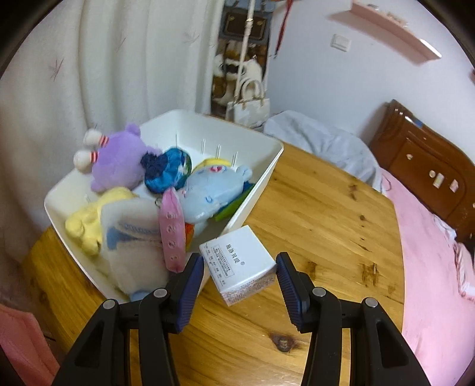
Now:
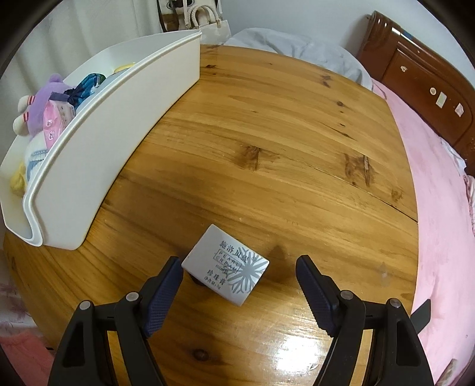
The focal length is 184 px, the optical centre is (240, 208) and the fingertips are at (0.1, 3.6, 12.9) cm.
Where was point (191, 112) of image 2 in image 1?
[265, 222]
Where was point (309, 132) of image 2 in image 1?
[344, 249]
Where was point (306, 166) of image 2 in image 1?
[341, 276]
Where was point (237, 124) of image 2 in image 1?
[301, 241]
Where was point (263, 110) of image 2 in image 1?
[316, 229]
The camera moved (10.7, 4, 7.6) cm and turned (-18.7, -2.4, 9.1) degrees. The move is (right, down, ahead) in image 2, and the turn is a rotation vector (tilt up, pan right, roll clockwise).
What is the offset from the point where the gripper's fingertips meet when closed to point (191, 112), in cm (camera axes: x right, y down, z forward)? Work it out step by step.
In image 1: (265, 222)
Lens distortion: too large to triangulate
Depth ~ 19.5 cm
Right of the camera ~ -6.0 cm
Down from the camera ~ -11.6 cm
Offset = (right, down, depth) - fingertips = (-6.0, -11.6, 19.5) - (0.1, 3.6, 12.9) = (-6.1, -15.2, 6.6) cm
Between the fingers? no
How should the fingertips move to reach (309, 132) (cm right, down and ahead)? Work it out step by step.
In image 1: (344, 249)
Lens distortion: too large to triangulate
Depth ~ 19.0 cm
Right of the camera ~ 8.1 cm
Down from the camera ~ -8.8 cm
Offset = (right, down, depth) - fingertips = (8.1, -8.8, 19.0) - (0.1, 3.6, 12.9) = (8.0, -12.4, 6.1) cm
Between the fingers? no
